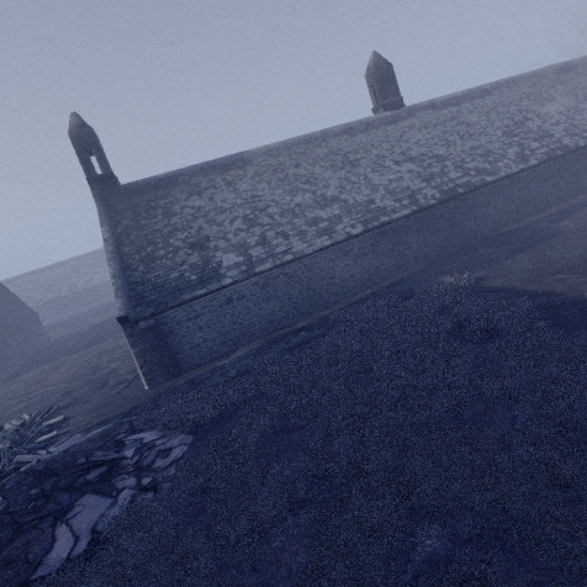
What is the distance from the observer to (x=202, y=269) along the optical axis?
18.0 m

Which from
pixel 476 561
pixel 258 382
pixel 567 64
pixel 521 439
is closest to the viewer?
pixel 476 561

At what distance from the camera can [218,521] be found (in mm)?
7502

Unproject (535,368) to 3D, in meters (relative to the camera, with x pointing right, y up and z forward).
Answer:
(5.20, -1.58, 8.29)

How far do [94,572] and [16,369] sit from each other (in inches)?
1231

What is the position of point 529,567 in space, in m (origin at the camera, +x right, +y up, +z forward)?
(2.99, -3.45, 5.05)

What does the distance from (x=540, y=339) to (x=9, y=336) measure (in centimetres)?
3878

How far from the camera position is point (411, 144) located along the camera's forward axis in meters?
23.9

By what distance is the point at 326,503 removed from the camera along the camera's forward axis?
6602mm

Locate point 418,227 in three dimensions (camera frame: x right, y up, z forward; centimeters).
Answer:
(665, 354, 2036)

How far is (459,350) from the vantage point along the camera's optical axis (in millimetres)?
10201

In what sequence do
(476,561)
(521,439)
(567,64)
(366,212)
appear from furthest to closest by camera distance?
(567,64), (366,212), (521,439), (476,561)

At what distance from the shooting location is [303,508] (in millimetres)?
7436

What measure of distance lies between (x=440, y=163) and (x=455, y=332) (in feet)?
47.0

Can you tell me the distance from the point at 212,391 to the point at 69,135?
1562 cm

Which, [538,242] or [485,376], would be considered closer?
[485,376]

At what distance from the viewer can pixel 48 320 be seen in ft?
231

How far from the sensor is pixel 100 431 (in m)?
13.7

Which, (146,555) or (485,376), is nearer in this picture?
(146,555)

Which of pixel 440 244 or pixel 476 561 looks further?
pixel 440 244

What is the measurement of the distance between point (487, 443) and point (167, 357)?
13.2m

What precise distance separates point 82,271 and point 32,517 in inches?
2902

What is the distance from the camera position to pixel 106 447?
486 inches
